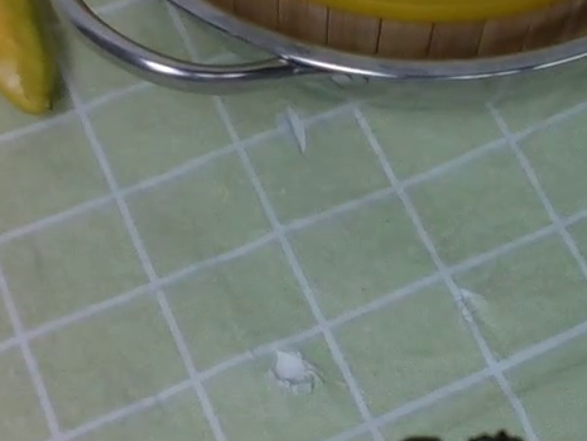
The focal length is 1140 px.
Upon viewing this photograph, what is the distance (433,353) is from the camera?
0.40m

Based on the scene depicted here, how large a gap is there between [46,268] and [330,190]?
106mm

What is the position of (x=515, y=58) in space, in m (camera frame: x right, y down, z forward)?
(0.072, -0.053, 0.369)

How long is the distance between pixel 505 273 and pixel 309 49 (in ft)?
0.36

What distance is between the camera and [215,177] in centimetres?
43.5

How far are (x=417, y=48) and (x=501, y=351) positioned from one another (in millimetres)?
112

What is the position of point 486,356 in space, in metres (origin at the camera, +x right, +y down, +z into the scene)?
(0.068, 0.048, 0.398)

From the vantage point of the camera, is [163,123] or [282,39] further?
[163,123]

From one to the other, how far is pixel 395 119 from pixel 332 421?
0.12 meters

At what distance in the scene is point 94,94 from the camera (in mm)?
454

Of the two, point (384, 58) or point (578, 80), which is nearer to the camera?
point (384, 58)

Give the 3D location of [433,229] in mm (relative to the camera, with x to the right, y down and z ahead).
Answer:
(52, 3, 421)

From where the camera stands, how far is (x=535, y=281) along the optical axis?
0.41 metres

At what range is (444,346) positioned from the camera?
401 mm

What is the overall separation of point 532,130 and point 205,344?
149 millimetres

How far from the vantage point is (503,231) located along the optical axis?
41.9 cm

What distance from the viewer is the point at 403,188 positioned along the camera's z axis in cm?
42.9

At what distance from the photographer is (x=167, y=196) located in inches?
17.06

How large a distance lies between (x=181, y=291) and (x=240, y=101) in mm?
81

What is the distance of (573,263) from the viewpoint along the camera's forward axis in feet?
1.35
